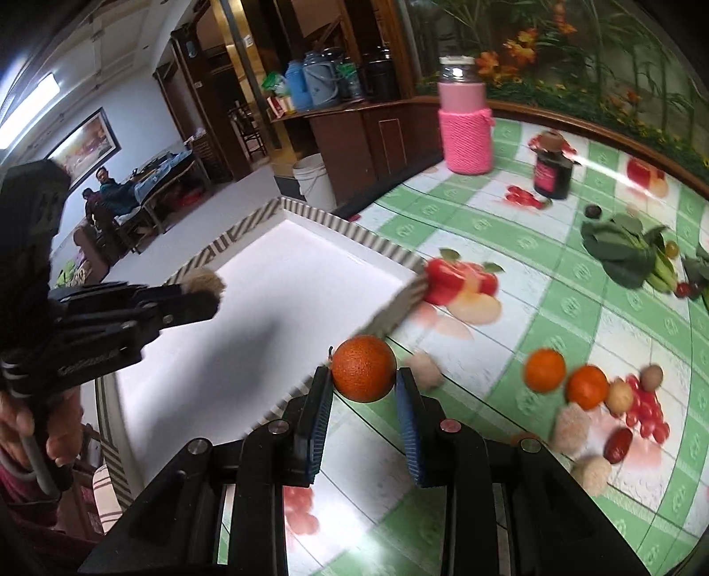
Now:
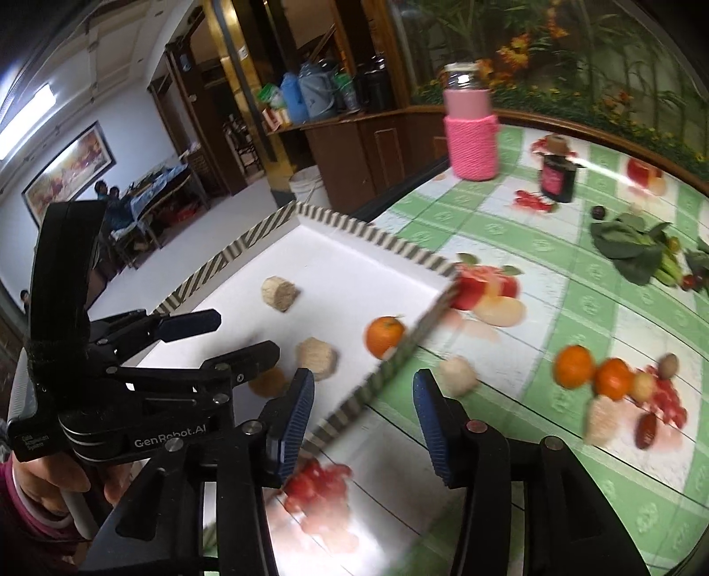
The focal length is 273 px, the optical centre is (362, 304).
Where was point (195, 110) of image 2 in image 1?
[200, 97]
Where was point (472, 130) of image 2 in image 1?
[465, 124]
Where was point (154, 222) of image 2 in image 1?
[158, 207]
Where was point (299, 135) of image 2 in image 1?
[303, 122]
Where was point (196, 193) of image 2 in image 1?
[200, 179]
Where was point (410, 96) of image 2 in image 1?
[415, 87]
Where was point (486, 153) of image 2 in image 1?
[480, 147]
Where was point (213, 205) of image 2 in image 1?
[217, 191]
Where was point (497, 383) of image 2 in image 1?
[464, 381]
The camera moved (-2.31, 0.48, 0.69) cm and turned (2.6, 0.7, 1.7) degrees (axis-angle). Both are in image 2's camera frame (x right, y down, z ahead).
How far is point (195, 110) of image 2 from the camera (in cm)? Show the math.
Match in image 1: (200, 97)
Lens distortion: too large to triangulate
Depth ≈ 221.6 cm
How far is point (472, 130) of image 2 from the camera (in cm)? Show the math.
Match in image 1: (465, 124)
Lens distortion: too large to triangulate
Depth ≈ 29.9 cm
